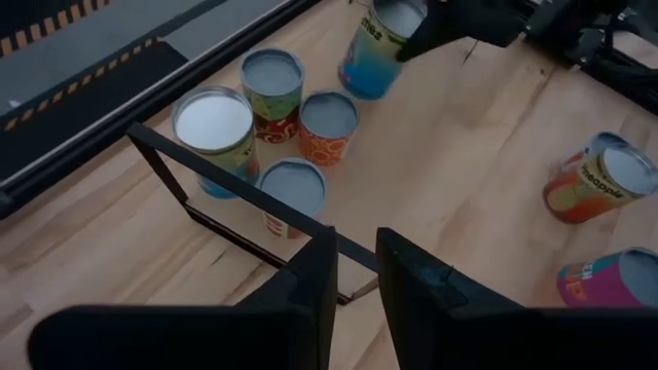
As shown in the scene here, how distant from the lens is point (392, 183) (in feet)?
1.449

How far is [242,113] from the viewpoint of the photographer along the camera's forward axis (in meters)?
0.295

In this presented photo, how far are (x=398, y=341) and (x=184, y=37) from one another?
0.533m

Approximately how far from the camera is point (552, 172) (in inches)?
19.30

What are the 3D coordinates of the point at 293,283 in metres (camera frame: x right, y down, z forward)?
(-0.008, 0.019, 0.067)

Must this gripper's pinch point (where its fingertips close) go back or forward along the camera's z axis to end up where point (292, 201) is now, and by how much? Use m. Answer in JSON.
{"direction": "forward", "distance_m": 0.201}

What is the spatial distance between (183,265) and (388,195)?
0.257m

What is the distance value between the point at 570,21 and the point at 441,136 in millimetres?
329

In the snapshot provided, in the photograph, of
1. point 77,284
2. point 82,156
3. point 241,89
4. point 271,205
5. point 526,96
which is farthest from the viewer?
point 526,96

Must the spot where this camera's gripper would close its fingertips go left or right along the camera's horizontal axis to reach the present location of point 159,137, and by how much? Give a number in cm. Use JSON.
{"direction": "left", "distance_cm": 12.9}

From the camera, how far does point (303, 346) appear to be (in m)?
0.045

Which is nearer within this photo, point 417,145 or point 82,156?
point 82,156

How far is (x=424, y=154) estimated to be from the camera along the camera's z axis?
1.541 ft

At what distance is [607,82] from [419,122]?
385 millimetres

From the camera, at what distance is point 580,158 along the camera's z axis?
44.9cm

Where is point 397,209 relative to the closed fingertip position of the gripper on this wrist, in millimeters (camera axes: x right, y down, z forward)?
(75, 8, 318)

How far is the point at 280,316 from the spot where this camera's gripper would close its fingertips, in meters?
0.075

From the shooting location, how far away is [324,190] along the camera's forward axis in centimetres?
31.5

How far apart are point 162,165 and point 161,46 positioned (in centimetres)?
27.8

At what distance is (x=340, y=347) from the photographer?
350 millimetres

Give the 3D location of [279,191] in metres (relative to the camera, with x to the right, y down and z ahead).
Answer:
(-0.049, 0.003, 0.313)

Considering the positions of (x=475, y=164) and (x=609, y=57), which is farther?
(x=609, y=57)

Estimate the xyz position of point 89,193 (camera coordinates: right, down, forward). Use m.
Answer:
(-0.279, 0.007, 0.381)

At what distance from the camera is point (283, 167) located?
0.322m

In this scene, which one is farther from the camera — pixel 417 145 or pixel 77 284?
pixel 417 145

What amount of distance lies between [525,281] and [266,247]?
32.1 centimetres

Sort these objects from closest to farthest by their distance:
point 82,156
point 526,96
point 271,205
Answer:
point 271,205 → point 82,156 → point 526,96
